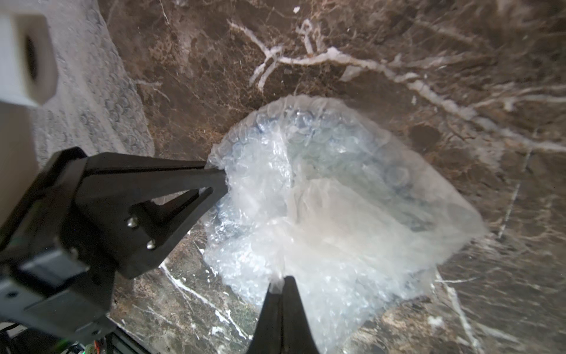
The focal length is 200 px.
How far does the camera sit from point (497, 92)? -> 10.5 cm
How far does the camera sit from point (109, 196)? -> 10.1 cm
How far does the camera sit from point (249, 25)? -> 14.9 cm
How far does the camera sit from point (424, 120)? -> 11.8 cm
